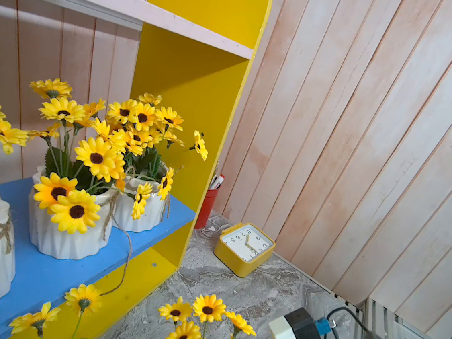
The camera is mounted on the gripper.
How much distance separates the camera from the twine near column 4, row 227?
Answer: Roughly 22.7 cm.
How broad is the yellow clock near column 245, row 245?
Answer: Roughly 11.2 cm.
Straight-line distance, the twine near column 4, row 227 to the yellow clock near column 245, row 245?
Answer: Roughly 48.8 cm.
